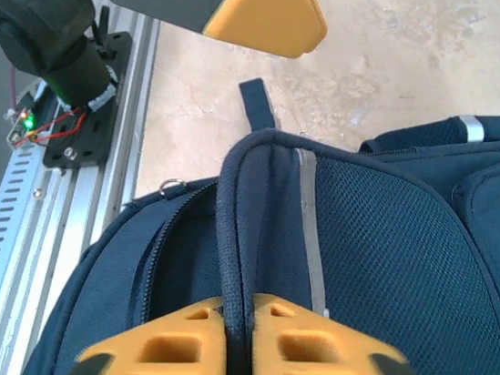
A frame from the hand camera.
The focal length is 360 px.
**Hey, if someone wanted to slide the backpack located at x=400, y=239 so it lines up with the gripper, would they push it right or left in the photo? Return JSON.**
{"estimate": "left"}

**Tell me whether the metal rail located at x=47, y=213 has to head closer to the camera or farther from the camera to reach the backpack located at x=400, y=239. Return JSON.**
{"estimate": "closer"}

**to line up with the metal rail located at x=47, y=213, should the gripper go left or right? Return JSON.**
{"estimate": "left"}

